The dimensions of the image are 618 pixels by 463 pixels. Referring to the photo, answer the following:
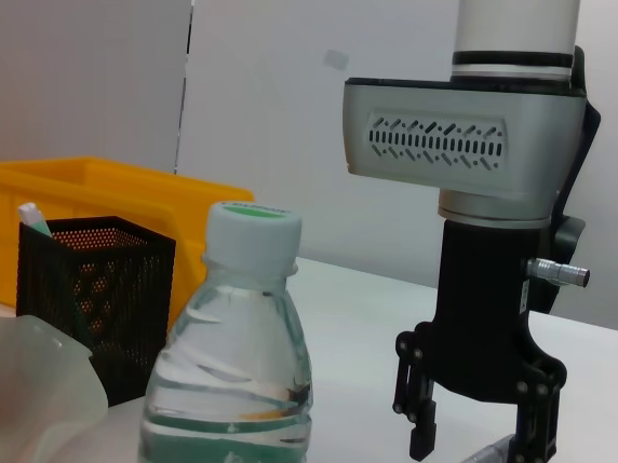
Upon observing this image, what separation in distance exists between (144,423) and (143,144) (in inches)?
25.00

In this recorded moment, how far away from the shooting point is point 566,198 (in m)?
2.138

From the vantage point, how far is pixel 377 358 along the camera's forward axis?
0.571 meters

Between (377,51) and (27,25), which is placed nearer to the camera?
(27,25)

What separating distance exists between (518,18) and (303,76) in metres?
0.606

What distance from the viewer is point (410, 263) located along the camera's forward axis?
0.872 metres

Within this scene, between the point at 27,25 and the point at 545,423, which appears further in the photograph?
the point at 27,25

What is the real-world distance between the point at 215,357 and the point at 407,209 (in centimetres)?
67.2

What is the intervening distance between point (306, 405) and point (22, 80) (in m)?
0.505

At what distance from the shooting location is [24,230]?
41.7 centimetres

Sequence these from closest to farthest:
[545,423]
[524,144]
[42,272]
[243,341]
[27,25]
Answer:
[243,341], [524,144], [545,423], [42,272], [27,25]

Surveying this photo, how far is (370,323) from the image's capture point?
656mm

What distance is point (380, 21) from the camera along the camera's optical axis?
0.817 m

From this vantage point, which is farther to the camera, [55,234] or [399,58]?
[399,58]

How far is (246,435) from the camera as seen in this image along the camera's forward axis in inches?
8.25

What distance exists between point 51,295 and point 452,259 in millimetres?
247

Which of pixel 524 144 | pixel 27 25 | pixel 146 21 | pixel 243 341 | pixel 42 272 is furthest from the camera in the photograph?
pixel 146 21

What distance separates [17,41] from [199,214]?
0.726 ft

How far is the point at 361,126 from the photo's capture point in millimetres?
294

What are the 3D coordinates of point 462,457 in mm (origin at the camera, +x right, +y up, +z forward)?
(100, -148, 430)

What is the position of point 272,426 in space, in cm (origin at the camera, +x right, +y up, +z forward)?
(-1.2, -6.4, 21.3)

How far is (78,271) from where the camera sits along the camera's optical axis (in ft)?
1.264

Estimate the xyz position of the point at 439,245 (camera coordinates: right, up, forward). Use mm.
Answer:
(170, -18, 862)
